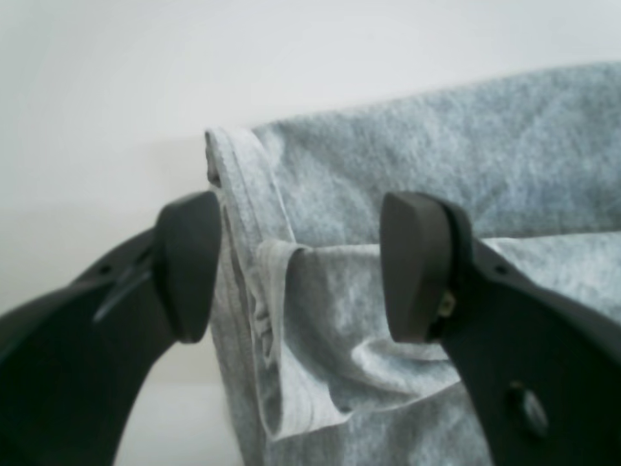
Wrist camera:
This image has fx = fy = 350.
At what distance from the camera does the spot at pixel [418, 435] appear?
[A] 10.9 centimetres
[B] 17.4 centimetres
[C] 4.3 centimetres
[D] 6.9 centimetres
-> B
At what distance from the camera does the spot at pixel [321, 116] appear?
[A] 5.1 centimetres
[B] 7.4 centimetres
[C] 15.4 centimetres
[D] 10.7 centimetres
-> C
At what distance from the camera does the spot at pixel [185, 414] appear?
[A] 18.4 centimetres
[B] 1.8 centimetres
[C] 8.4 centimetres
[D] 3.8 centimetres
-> A
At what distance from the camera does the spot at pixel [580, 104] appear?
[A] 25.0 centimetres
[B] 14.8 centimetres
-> B
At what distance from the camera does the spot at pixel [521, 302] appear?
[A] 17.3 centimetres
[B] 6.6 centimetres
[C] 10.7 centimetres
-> B
